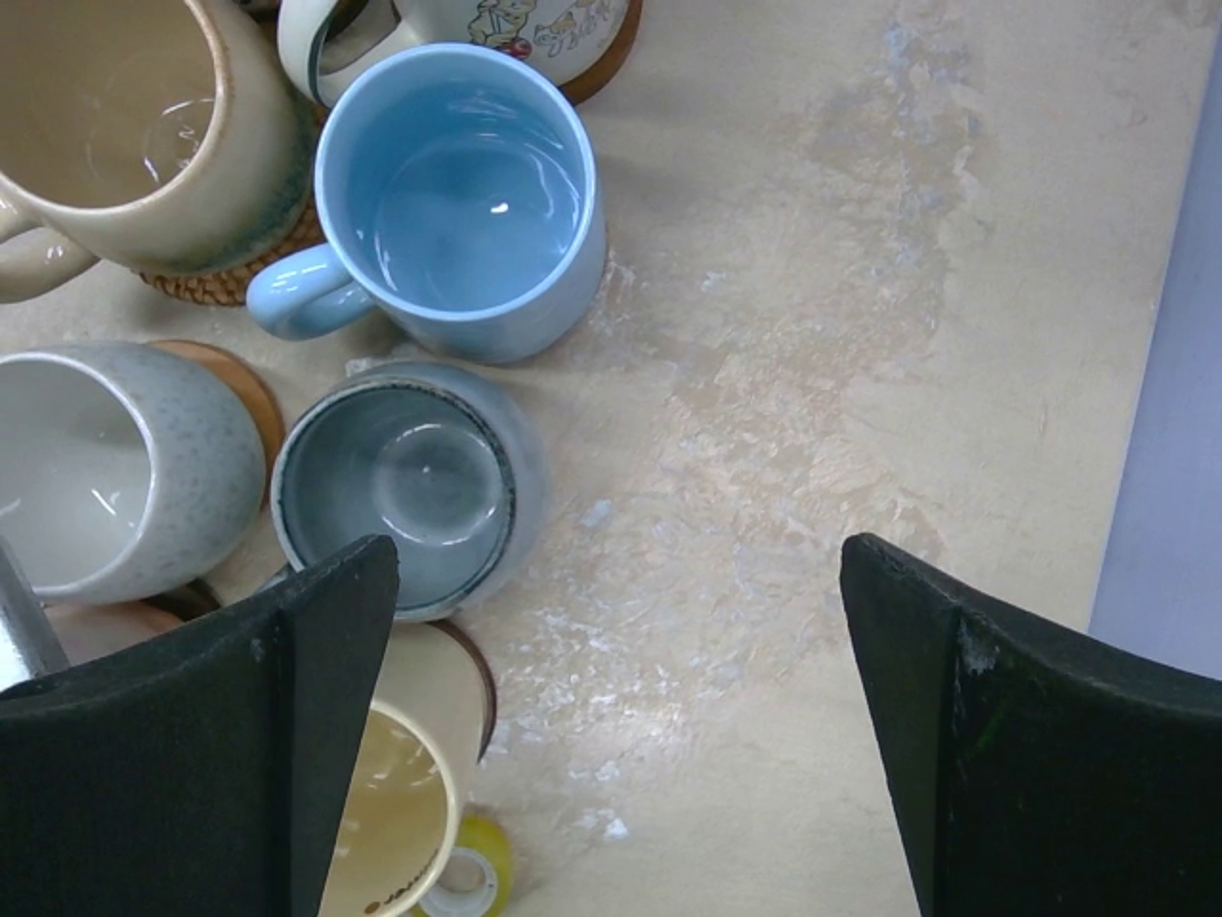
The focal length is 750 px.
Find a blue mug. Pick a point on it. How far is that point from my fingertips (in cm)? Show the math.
Where the fingertips would meet: at (617, 548), depth ~ 15.0 cm
Blue mug: at (455, 180), depth ~ 31.7 cm
Ahead = object depth - fingertip depth = 31.7 - 15.0 = 16.7 cm
Right of the fingertips ~ -7.0 cm
Down from the fingertips ~ -13.8 cm
Straight-line distance = sqrt(ahead**2 + right**2 + down**2) = sqrt(16.7**2 + (-7.0)**2 + (-13.8)**2) = 22.8 cm
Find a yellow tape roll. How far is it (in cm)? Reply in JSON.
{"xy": [482, 849], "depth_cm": 33.1}
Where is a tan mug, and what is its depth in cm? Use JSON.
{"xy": [159, 132], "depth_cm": 29.6}
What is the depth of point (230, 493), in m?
0.27
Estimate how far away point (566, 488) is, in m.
0.34
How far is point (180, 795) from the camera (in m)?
0.08
